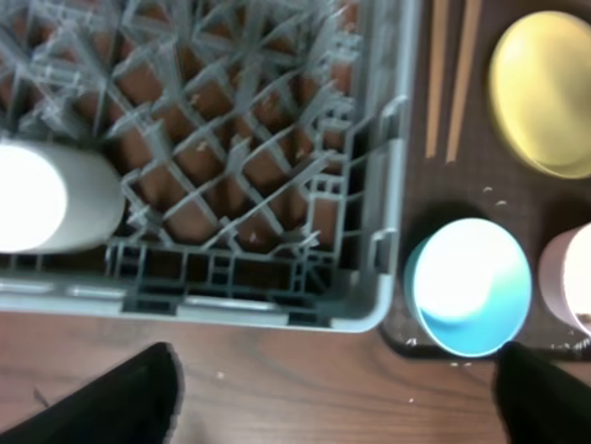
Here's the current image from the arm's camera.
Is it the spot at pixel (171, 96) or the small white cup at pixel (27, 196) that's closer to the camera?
The small white cup at pixel (27, 196) is nearer.

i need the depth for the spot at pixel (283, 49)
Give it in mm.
Somewhere near 354 millimetres.

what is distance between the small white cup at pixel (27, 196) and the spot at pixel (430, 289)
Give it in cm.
roughly 31.9 centimetres

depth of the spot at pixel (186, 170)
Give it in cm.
Close to 33.3 centimetres.

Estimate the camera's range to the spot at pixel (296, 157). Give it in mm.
Its depth is about 352 millimetres.

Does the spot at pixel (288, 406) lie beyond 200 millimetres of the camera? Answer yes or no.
yes

